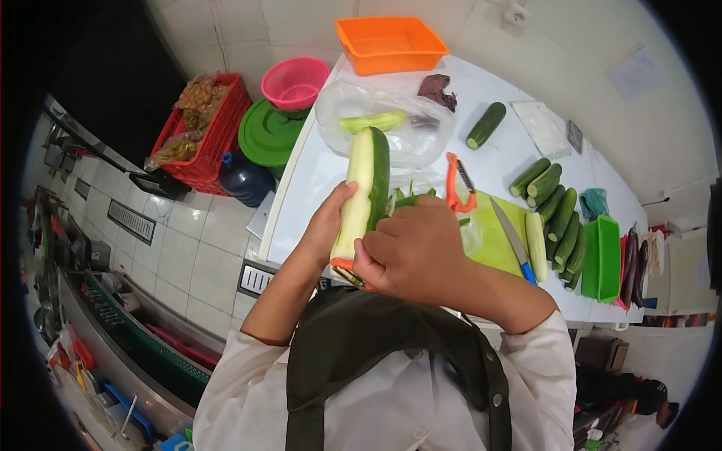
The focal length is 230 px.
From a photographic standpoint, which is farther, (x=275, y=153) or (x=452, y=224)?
(x=275, y=153)

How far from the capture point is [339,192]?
26.0cm

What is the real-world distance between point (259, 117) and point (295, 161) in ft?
2.271

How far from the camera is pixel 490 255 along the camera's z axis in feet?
1.668

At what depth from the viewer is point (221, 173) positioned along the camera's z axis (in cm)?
104.2

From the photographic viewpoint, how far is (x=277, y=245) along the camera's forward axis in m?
0.473

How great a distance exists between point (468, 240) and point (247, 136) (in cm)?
104.2

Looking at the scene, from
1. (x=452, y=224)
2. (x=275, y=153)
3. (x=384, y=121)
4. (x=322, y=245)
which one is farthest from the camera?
(x=275, y=153)

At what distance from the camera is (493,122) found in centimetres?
53.3

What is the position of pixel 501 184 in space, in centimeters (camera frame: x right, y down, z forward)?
(35.3, -14.5, 55.8)

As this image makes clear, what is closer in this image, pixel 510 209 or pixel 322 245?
pixel 322 245

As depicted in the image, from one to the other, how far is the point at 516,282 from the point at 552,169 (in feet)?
1.647

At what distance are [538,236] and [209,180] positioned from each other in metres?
1.528

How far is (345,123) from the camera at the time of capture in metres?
0.476

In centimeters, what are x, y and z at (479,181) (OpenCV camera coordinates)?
(28.0, -14.7, 55.3)

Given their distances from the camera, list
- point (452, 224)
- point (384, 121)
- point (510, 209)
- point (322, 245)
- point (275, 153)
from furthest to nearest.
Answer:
1. point (275, 153)
2. point (510, 209)
3. point (384, 121)
4. point (322, 245)
5. point (452, 224)

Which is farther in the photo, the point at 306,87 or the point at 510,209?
the point at 306,87

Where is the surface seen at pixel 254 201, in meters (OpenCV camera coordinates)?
(-0.754, -0.223, 1.319)

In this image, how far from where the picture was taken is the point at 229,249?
1.377 meters

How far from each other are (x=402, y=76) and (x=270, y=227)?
0.568m

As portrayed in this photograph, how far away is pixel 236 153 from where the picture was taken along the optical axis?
1.152 m

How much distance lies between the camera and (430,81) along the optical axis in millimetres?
566

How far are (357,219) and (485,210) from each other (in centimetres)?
40.2
